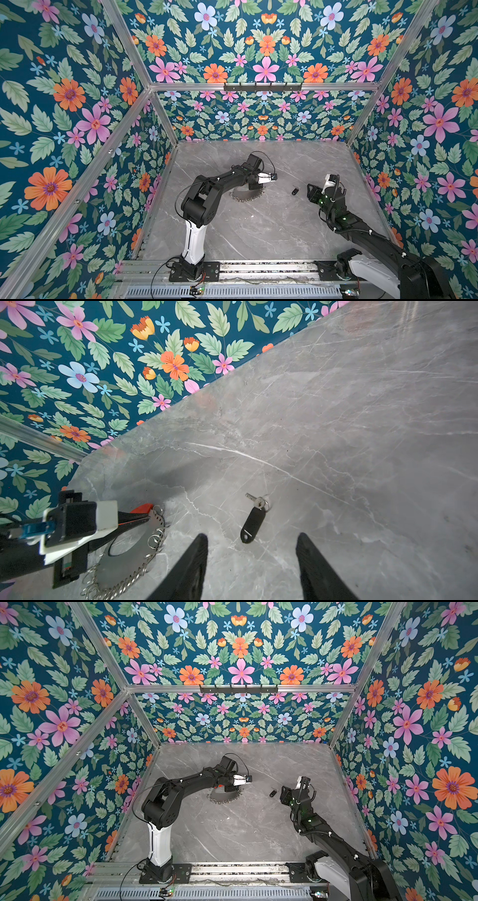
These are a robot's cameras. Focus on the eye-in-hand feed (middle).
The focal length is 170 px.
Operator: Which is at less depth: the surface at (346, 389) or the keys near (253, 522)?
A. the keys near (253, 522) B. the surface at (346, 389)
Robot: A.
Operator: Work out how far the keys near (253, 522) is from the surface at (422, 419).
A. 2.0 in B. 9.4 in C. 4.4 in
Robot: B.
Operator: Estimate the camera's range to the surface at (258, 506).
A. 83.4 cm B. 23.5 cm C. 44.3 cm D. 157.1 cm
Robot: B.
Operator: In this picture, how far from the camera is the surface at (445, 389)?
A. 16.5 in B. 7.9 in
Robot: B.
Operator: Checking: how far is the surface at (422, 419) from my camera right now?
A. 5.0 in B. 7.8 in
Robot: B.
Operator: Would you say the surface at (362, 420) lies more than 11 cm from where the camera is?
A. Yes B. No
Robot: A.
